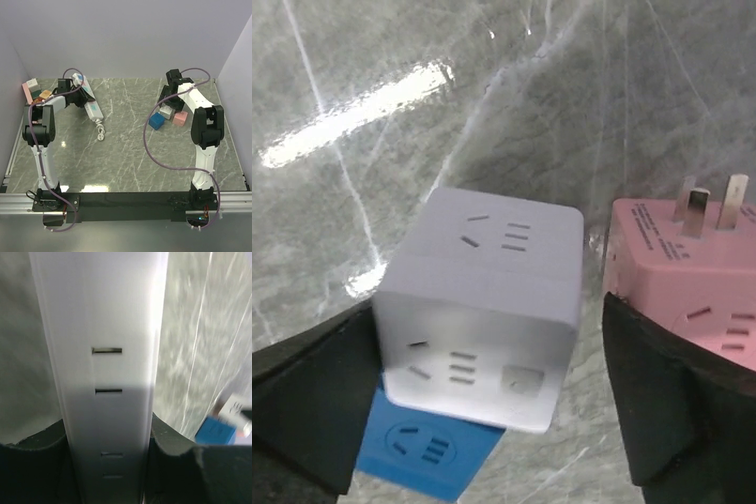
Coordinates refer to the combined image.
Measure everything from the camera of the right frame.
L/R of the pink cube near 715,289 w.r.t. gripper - right
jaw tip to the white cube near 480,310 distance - 3.4 centimetres
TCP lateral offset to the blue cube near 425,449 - left: 3.0 centimetres
